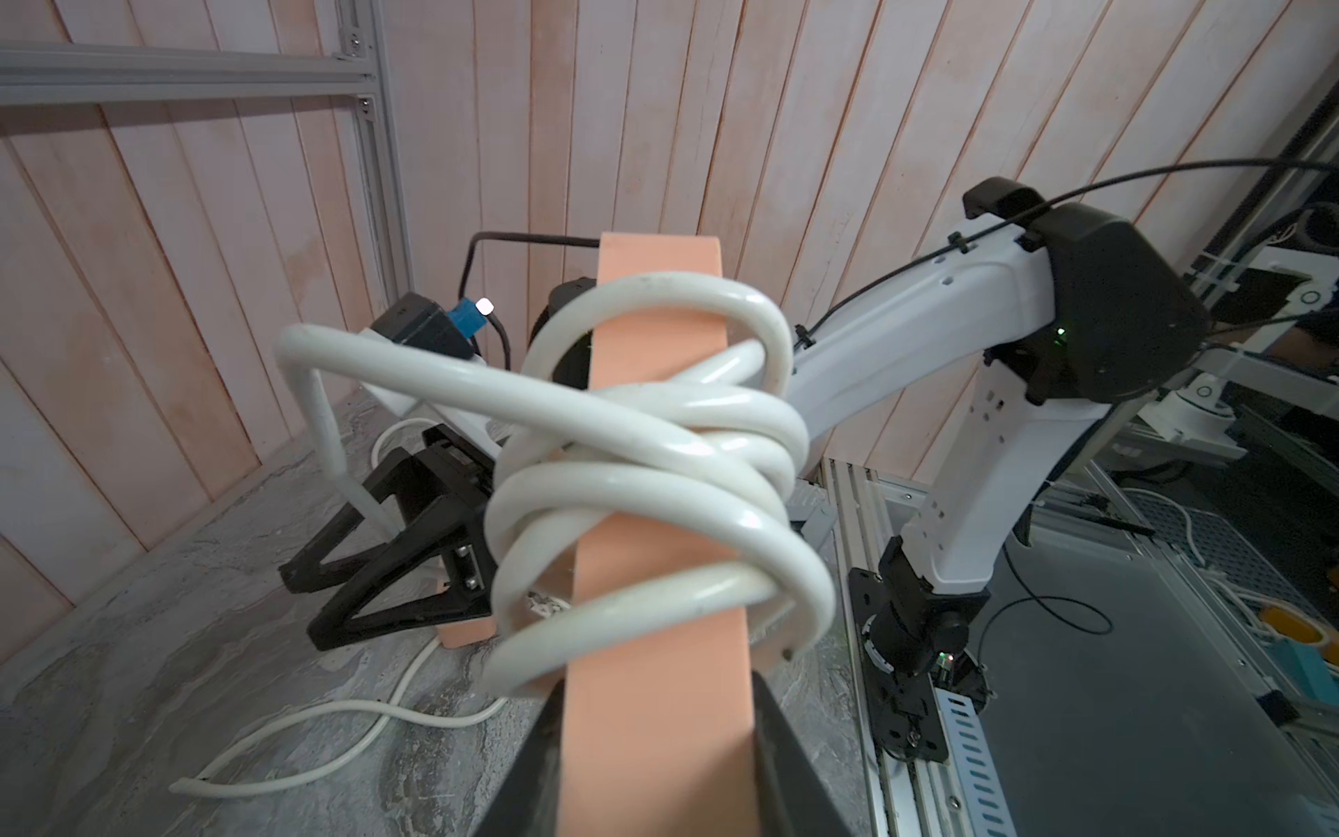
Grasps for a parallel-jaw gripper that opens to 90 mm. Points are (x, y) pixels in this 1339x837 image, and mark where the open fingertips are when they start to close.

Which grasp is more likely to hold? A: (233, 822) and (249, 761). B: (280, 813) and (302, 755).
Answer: A

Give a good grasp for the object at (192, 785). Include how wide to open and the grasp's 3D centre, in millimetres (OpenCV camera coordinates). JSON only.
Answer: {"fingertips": [[188, 833], [238, 751]], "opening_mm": 47, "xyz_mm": [-318, 243, 335]}

